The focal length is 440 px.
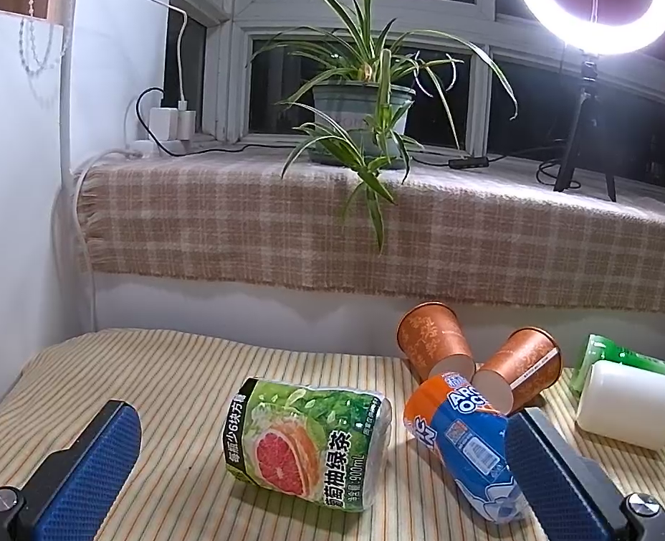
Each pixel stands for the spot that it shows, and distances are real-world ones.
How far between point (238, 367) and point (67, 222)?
301 mm

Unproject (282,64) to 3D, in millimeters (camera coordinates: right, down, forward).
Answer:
(-141, -602, 1185)

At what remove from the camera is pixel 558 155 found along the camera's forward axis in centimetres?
121.7

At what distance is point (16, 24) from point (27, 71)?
2.40 inches

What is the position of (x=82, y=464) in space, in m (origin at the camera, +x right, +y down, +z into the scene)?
(-0.051, 0.039, 0.073)

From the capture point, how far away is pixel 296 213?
0.493 meters

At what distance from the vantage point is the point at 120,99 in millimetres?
596

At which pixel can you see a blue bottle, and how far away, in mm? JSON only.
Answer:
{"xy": [468, 445], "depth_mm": 281}

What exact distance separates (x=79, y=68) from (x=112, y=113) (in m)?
0.109

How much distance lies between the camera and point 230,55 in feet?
3.652

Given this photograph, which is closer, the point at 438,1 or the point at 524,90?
the point at 438,1

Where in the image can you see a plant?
(362, 110)

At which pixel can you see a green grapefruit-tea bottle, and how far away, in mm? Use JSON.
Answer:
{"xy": [307, 452], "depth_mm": 252}

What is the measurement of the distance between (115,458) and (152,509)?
223mm

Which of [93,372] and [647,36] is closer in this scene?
[93,372]

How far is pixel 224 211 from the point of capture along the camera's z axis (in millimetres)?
495

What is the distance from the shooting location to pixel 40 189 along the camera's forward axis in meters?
0.451

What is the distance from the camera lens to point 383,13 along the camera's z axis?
1083 millimetres

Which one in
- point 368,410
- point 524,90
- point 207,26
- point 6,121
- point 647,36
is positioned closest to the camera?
point 368,410

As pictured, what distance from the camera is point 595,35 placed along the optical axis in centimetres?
49.3
